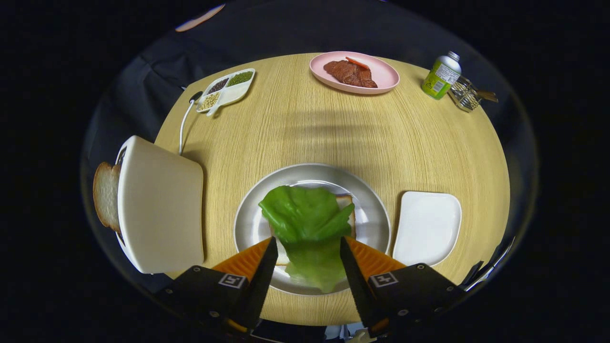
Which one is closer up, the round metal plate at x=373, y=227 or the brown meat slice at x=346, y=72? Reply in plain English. In this photo, of the round metal plate at x=373, y=227 and the brown meat slice at x=346, y=72, the one closer to the camera is the round metal plate.
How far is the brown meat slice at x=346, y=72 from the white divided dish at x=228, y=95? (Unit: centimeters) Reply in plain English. The segment joining the brown meat slice at x=346, y=72 and the white divided dish at x=228, y=95 has a length of 26.8 cm.
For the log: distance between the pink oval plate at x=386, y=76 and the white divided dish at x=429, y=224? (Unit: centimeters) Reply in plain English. Between the pink oval plate at x=386, y=76 and the white divided dish at x=429, y=224, the distance is 37.1 cm.
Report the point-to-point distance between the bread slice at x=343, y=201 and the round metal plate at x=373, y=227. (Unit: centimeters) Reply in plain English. Going straight from the bread slice at x=343, y=201 to the round metal plate at x=373, y=227 covers 6.1 cm.
